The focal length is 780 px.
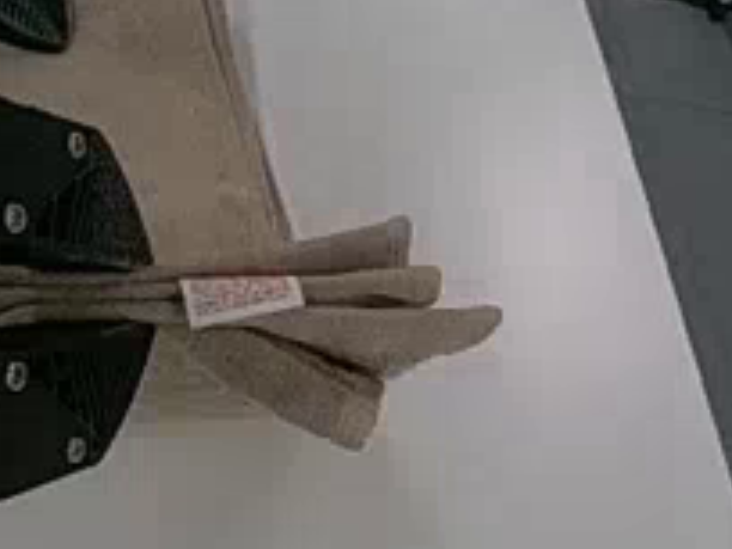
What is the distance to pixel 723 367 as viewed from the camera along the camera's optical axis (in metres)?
1.469

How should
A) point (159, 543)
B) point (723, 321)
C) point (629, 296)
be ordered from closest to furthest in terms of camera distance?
point (159, 543) < point (629, 296) < point (723, 321)

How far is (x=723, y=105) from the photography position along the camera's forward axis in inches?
75.74

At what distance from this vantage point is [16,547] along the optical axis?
29.4 cm

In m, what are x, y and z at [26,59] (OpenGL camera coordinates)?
(-0.164, 0.104, -0.390)

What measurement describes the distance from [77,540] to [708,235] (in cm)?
161.3

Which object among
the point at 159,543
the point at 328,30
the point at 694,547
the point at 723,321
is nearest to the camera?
the point at 159,543

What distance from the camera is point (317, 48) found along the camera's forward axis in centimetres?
47.3

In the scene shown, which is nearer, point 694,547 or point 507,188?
point 694,547

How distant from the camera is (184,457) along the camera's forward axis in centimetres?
32.7

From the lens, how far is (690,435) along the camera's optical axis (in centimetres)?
38.9

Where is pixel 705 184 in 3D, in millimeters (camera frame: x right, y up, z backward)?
(777, 205, -1740)

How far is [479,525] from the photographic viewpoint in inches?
13.40

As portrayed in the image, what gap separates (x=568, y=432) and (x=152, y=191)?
0.751 ft

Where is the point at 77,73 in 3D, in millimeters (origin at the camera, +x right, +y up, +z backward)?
(-141, 98, -391)

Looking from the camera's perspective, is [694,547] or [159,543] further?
[694,547]

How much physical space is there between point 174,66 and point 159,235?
0.098m

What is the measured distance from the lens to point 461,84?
0.488m

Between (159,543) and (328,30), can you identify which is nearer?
(159,543)

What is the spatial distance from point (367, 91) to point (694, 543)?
0.992 ft

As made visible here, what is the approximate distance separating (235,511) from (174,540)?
0.026 meters

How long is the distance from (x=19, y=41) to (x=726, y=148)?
1790mm

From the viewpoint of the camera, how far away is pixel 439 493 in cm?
34.4
